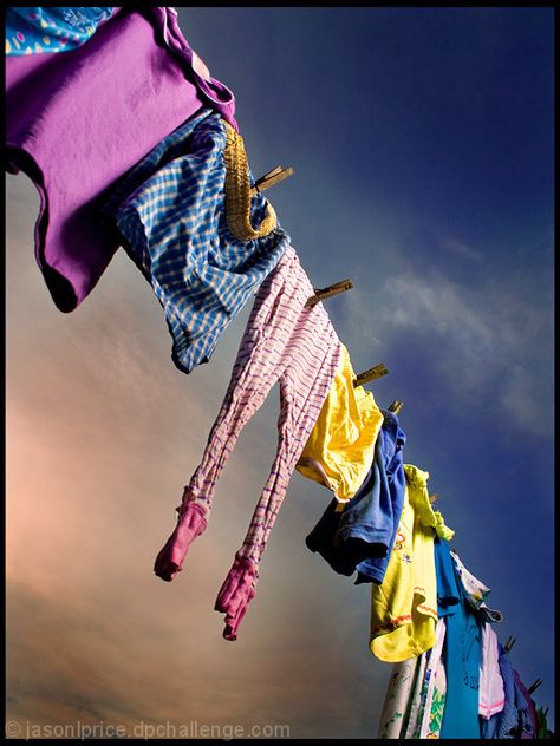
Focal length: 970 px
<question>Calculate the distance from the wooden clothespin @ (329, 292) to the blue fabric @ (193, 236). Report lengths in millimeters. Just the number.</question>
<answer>365</answer>
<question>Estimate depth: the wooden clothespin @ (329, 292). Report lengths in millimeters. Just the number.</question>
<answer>1462</answer>
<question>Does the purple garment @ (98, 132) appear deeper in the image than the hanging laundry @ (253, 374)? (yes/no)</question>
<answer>No.</answer>
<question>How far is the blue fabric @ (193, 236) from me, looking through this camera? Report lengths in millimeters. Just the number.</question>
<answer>1144</answer>
